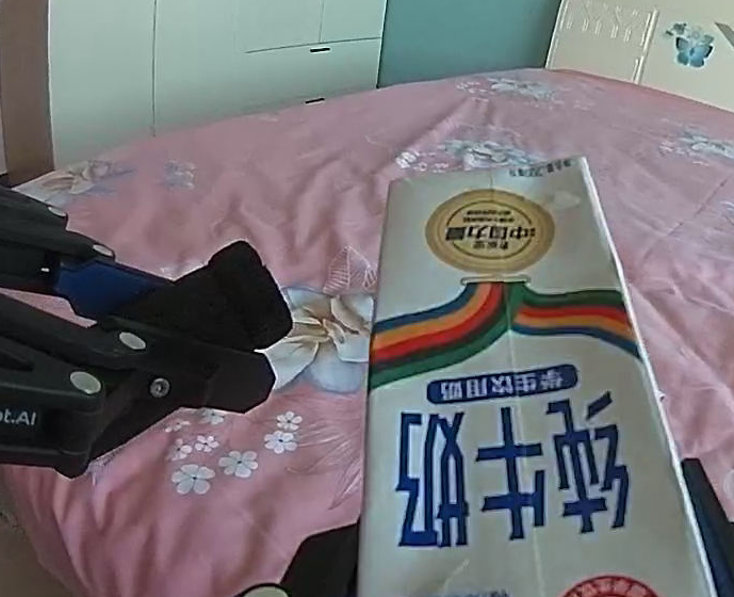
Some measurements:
Checking: how far is the white milk carton at column 517, row 433 from my camera right now? (in mm)
94
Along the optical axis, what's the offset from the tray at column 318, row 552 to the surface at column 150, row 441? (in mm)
Not found
